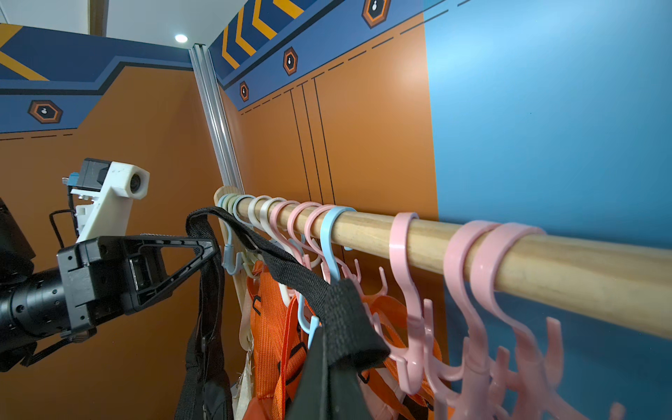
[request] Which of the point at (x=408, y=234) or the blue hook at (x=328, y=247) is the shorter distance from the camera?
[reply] the point at (x=408, y=234)
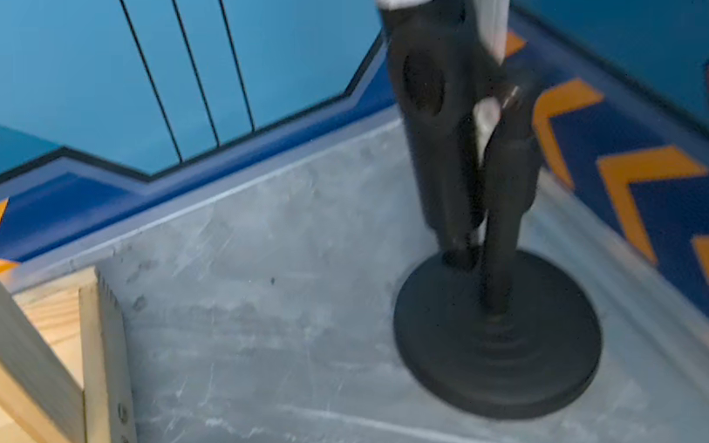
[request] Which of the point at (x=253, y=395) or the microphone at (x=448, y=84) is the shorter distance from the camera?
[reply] the microphone at (x=448, y=84)
